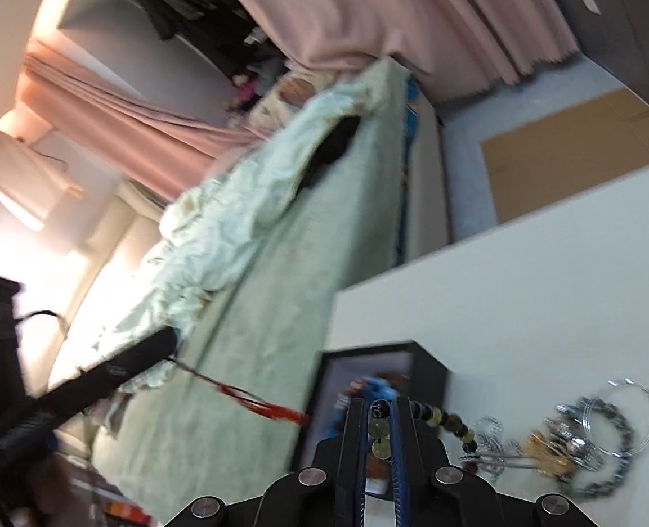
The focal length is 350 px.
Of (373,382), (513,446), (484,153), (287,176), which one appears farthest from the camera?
(484,153)

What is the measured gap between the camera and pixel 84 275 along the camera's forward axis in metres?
1.91

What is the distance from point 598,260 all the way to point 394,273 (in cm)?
23.1

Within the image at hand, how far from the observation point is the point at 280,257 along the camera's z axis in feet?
2.31

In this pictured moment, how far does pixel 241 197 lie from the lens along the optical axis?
124.7 cm

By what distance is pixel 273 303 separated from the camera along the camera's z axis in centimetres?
59.7

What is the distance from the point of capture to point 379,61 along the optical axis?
1366 mm

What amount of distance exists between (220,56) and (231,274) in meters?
1.83

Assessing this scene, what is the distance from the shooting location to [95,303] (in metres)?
1.89

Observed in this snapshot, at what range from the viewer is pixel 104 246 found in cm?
209.0

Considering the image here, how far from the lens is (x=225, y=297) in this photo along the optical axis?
81.6cm

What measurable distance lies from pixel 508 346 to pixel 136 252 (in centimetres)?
251.2

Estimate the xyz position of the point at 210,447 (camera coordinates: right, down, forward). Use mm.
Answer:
(-195, 284, 481)

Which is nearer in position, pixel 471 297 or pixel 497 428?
pixel 497 428

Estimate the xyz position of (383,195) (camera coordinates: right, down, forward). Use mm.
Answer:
(116, -141, 696)

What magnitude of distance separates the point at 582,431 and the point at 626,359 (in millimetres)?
59

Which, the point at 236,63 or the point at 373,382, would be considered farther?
the point at 236,63

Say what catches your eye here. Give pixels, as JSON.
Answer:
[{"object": "beaded bracelet", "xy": [429, 416]}]
